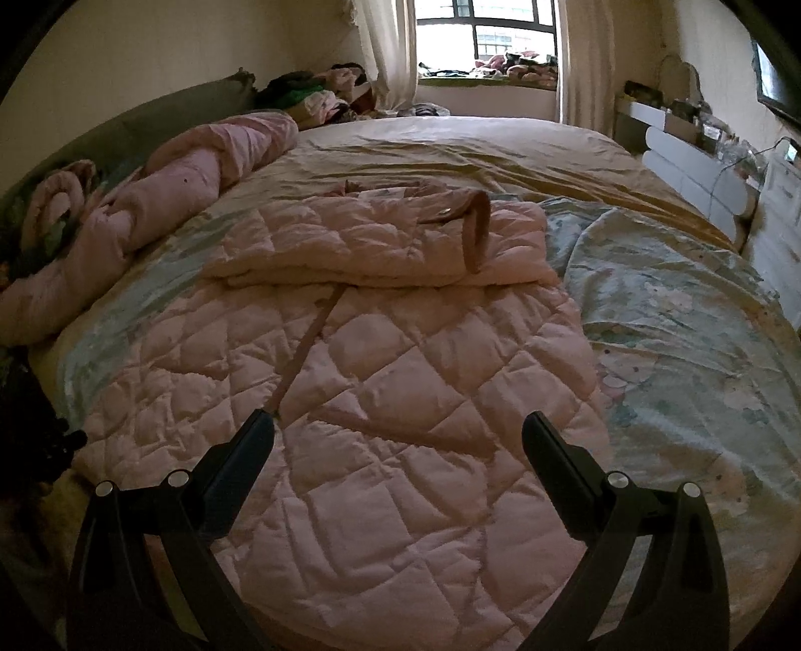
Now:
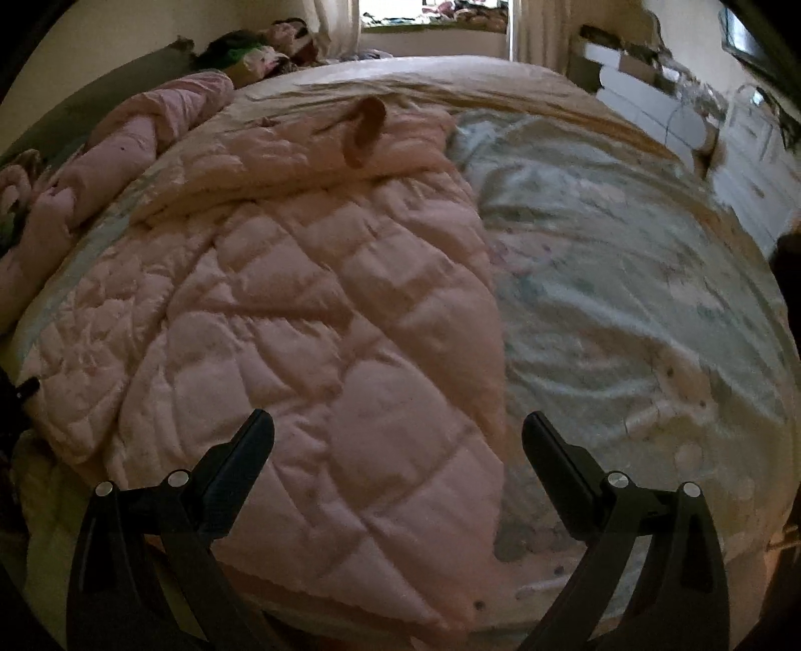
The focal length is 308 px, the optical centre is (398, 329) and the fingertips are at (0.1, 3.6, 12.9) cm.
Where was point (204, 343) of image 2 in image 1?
[343, 463]
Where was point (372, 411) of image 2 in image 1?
[520, 535]
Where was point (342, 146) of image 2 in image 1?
[463, 252]
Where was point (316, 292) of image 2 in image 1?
[458, 421]
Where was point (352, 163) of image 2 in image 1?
[471, 270]
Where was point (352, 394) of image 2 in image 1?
[502, 522]
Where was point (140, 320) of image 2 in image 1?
[245, 414]
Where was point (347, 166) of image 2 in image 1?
[466, 273]
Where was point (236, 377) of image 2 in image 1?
[390, 506]
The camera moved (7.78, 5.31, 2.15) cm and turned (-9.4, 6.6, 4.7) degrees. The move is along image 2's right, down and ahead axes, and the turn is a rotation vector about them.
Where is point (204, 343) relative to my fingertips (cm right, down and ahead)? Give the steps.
Same point in image 1: (343, 463)
Lens distortion: too large to triangulate
Depth by eye: about 18.2 cm
Right of the camera: about -13.4 cm
Down from the camera: about 0.9 cm
From the fingertips = (right, down, depth) - fingertips = (-13.4, 0.9, 18.2) - (0.1, 3.6, 12.9) = (-13.5, -2.7, 5.3) cm
Would the fingertips close on that exact spot? no
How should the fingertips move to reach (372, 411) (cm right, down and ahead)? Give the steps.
Same point in image 1: (520, 535)
Lens distortion: too large to triangulate
Depth by eye: about 14.6 cm
Right of the camera = (x - centre x) * depth / focal length = (372 - 398) * 14.6 / 308 = -1.2 cm
Down from the camera = (y - centre y) * depth / focal length = (411 - 329) * 14.6 / 308 = 3.9 cm
From the fingertips = (right, down, depth) - fingertips = (-1.2, 3.9, 14.6) - (0.1, 3.6, 12.9) = (-1.3, 0.3, 1.7) cm
Would the fingertips close on that exact spot? no
